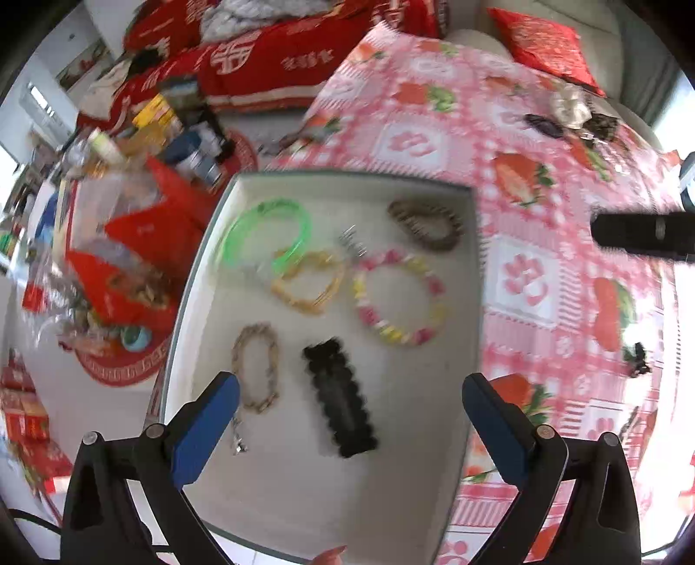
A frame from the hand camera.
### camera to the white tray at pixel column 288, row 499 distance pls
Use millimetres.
around 154 millimetres

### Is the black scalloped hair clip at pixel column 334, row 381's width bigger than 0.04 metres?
no

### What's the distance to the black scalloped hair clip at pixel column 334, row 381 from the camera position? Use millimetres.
around 172 millimetres

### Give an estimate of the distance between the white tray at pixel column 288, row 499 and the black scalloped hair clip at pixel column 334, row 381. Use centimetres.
around 10.2 centimetres

